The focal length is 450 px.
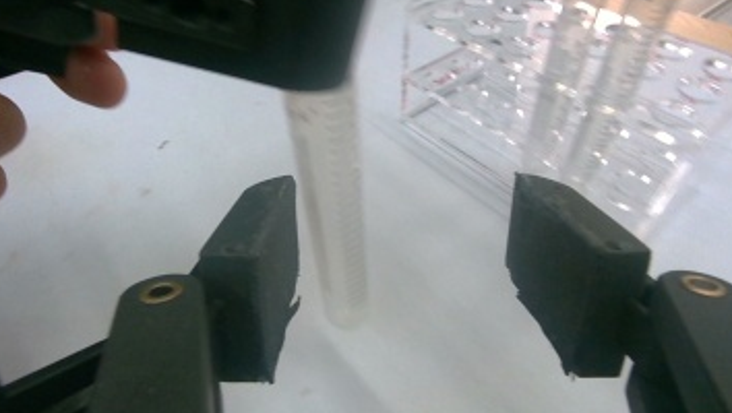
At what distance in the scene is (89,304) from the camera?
199mm

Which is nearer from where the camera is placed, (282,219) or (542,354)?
(282,219)

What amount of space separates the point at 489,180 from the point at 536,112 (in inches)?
1.97

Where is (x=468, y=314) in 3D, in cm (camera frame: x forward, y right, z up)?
(19.2, 4.4, -4.7)

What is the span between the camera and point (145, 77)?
329 mm

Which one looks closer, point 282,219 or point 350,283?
point 282,219

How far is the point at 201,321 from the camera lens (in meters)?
0.066

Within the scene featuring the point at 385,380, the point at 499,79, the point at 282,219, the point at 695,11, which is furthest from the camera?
the point at 695,11

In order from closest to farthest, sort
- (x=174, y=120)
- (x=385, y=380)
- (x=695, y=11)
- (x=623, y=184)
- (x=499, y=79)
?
(x=385, y=380), (x=623, y=184), (x=499, y=79), (x=174, y=120), (x=695, y=11)

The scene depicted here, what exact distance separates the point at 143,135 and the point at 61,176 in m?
0.051

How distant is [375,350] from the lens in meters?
0.182

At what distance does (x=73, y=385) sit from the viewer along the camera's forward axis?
6.8 centimetres

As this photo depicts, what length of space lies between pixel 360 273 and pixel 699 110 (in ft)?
0.485

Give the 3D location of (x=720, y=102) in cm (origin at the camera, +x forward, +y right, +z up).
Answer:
(17.5, 14.0, 4.1)

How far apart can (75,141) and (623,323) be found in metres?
0.308

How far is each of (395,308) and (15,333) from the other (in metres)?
0.163

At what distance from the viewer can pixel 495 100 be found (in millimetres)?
228

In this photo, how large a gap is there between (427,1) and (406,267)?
145 millimetres

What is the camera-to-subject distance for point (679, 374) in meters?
0.061

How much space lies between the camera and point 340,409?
0.166m

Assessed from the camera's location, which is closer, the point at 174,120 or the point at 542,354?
the point at 542,354

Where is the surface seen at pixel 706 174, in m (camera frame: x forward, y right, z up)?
(0.247, 0.190, 0.018)

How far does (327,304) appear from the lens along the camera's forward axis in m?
0.193
